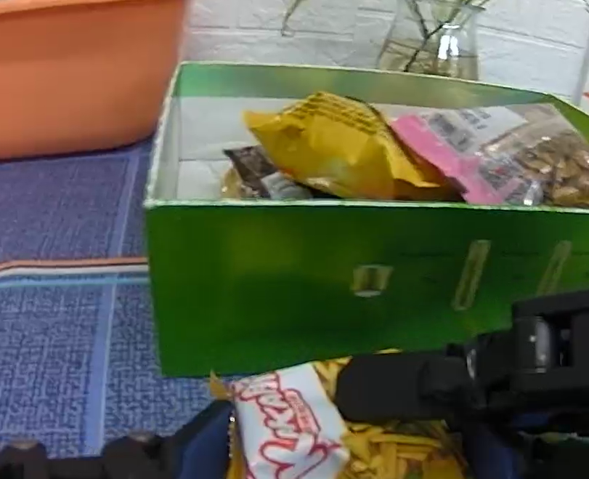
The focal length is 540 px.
Need depth of the surface at (x=133, y=235) from the camera. I need it in inches. A rough figure will do. Leave out the unit. 11
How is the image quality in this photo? Well lit but slightly soft.
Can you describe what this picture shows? A black gripper holds a yellow snack packet in front of an open green box of other packets on a blue patterned tablecloth, with an orange container and a glass vase behind.
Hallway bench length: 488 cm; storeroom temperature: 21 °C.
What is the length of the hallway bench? The hallway bench is 488 cm long.
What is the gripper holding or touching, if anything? It is gripping a yellow snack packet with a white and red label.
Depth reading at the green box near (x=423, y=291), in inches? A rough figure will do. Leave out the unit. 7
